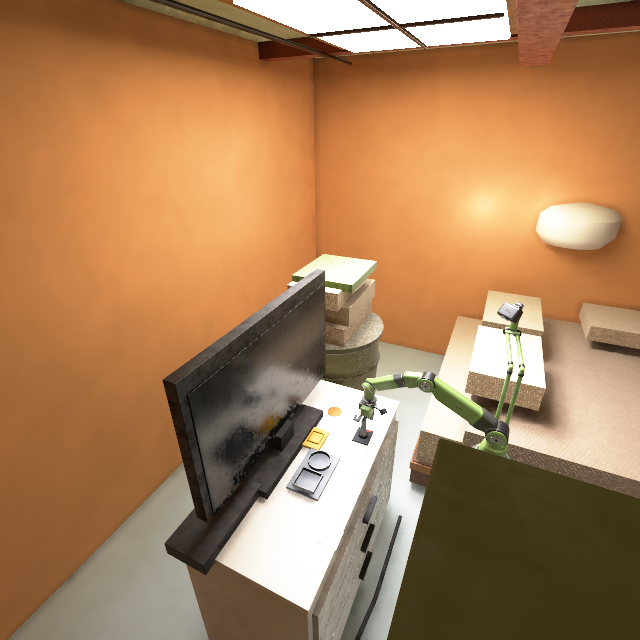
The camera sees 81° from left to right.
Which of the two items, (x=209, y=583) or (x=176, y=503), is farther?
(x=176, y=503)

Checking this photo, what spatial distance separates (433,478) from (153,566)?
248.3 cm

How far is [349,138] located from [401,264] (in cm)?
126.7

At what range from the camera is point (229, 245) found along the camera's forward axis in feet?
8.976

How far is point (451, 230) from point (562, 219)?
0.852m

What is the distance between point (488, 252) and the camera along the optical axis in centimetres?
333.4

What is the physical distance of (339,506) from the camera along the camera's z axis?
152.1cm

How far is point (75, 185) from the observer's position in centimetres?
168.1

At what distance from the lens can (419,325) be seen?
3.927 meters

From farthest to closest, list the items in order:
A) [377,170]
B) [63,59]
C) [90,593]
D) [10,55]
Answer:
[377,170], [90,593], [63,59], [10,55]

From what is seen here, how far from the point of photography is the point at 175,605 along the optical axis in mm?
1923

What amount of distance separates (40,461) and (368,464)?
60.83 inches

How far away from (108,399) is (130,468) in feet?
1.729

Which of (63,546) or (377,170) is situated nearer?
(63,546)

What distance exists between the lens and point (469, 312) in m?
3.639

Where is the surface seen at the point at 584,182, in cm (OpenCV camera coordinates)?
(199.5, -103.7, 283.4)

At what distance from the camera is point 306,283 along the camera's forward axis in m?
1.722

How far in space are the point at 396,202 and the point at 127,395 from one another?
2723mm

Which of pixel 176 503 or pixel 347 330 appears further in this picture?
pixel 176 503

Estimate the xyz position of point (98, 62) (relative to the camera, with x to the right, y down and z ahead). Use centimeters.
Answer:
(-98.4, -114.4, 166.9)

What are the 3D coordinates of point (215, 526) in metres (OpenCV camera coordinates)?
(-0.390, 0.771, 1.403)

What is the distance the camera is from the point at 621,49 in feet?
8.063

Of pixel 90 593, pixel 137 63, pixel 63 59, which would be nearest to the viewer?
pixel 63 59
